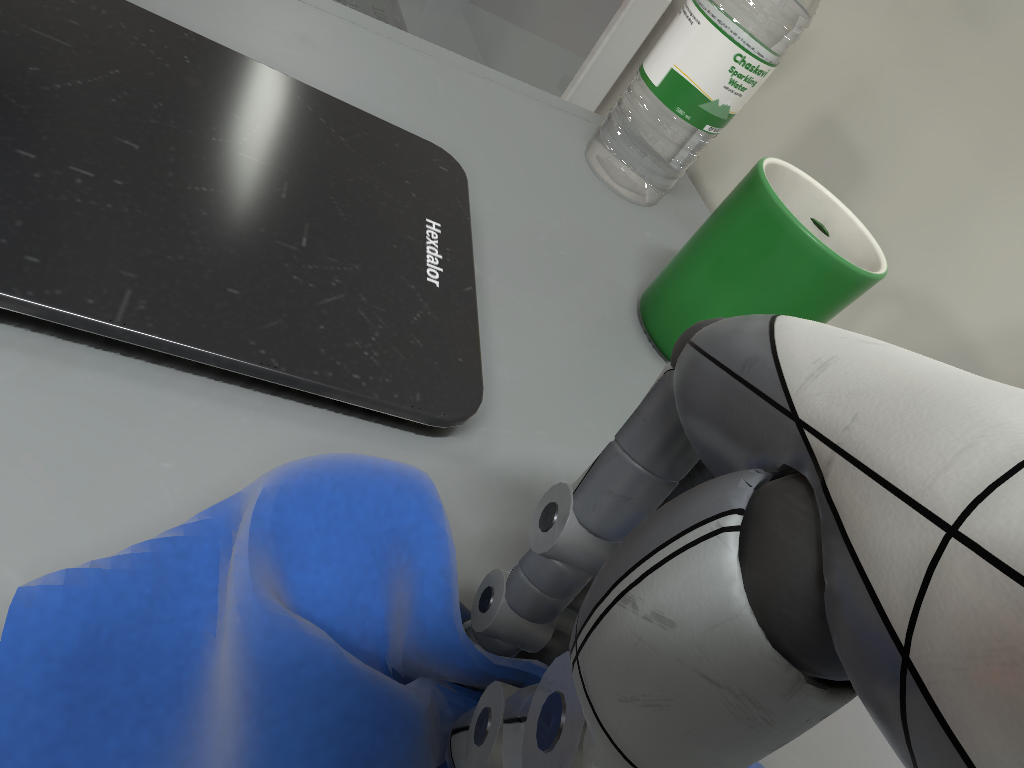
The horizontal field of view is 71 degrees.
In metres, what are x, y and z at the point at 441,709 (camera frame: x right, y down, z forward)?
(-0.016, 0.072, 0.159)

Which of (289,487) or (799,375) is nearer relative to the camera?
(799,375)

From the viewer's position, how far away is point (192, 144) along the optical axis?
255 millimetres

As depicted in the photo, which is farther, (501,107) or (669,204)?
(669,204)

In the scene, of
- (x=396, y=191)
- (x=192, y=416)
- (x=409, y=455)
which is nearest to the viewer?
(x=192, y=416)

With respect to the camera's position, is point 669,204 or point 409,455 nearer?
point 409,455

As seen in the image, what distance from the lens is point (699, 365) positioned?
0.392 ft

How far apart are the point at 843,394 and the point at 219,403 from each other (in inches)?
7.28

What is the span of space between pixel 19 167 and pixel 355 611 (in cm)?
16.5

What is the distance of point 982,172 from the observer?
39.5cm

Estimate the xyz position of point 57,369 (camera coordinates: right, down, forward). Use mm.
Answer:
(-126, -4, 198)

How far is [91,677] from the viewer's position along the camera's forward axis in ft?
0.497

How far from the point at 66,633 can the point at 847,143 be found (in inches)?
19.24

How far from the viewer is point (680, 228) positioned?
1.599ft

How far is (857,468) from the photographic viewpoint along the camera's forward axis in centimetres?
7.5

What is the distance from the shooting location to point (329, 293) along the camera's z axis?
246mm

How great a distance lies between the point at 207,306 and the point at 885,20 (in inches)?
17.87

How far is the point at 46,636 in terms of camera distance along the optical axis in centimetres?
14.8

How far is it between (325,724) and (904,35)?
1.635 feet

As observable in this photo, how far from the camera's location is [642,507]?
5.84 inches

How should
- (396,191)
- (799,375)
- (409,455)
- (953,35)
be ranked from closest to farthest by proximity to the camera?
1. (799,375)
2. (409,455)
3. (396,191)
4. (953,35)

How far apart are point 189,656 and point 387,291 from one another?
141 millimetres

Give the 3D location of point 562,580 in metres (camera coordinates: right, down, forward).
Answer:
(0.011, 0.043, 0.157)
